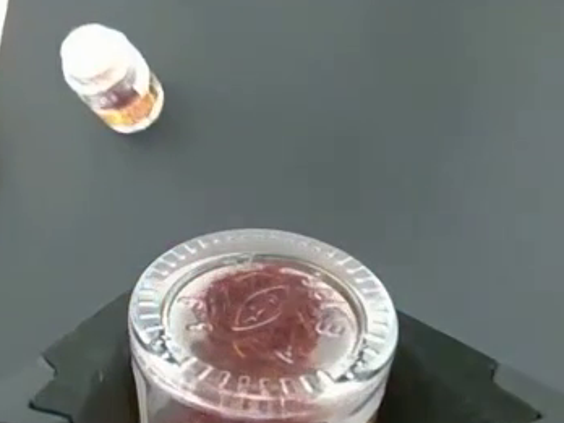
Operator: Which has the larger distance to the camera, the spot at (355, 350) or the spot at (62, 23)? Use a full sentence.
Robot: Of the spot at (355, 350) and the spot at (62, 23), the one farther from the camera is the spot at (62, 23).
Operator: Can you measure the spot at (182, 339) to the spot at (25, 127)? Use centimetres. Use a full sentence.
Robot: distance from the spot at (182, 339) to the spot at (25, 127) is roughly 29.7 cm
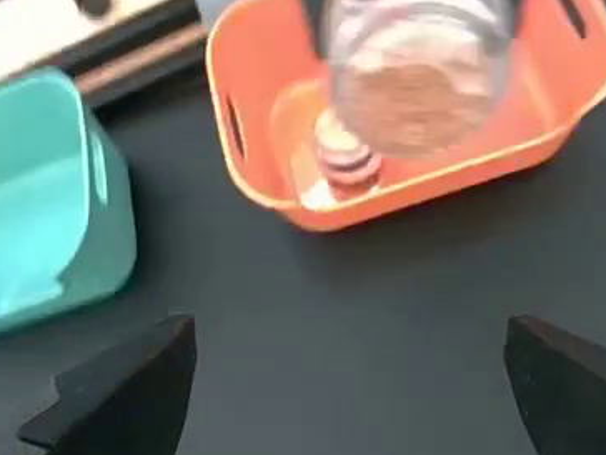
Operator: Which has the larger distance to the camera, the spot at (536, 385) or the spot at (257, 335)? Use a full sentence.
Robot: Of the spot at (536, 385) and the spot at (257, 335), the one farther from the camera is the spot at (257, 335).
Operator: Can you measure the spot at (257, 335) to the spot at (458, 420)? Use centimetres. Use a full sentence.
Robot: distance from the spot at (257, 335) to the spot at (458, 420) is roughly 12.9 cm
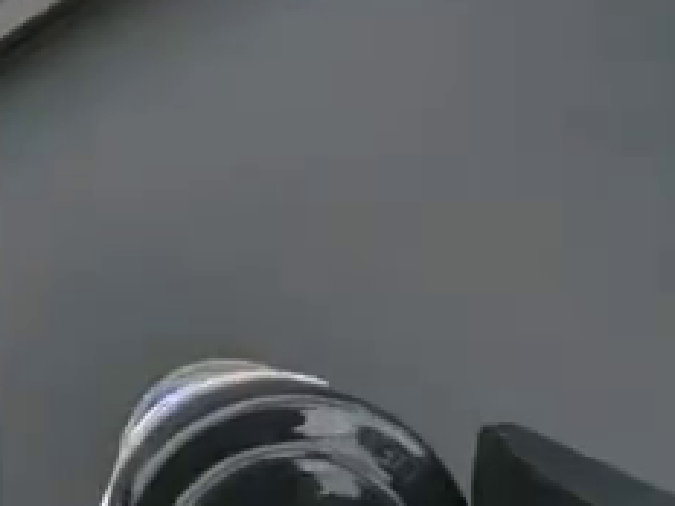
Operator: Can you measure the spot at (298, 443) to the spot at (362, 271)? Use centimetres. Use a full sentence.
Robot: distance from the spot at (298, 443) to the spot at (362, 271) is roughly 11.5 cm
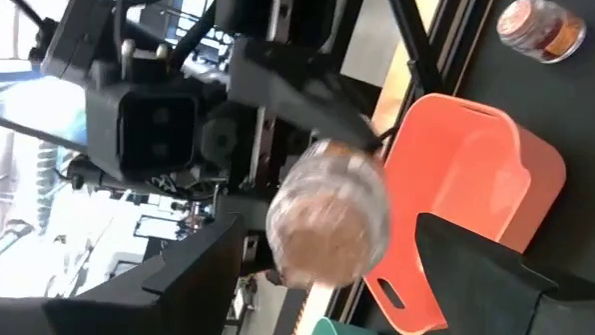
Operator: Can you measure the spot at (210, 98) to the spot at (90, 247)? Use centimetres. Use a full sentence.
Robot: distance from the spot at (210, 98) to the spot at (90, 247) is roughly 476.7 cm
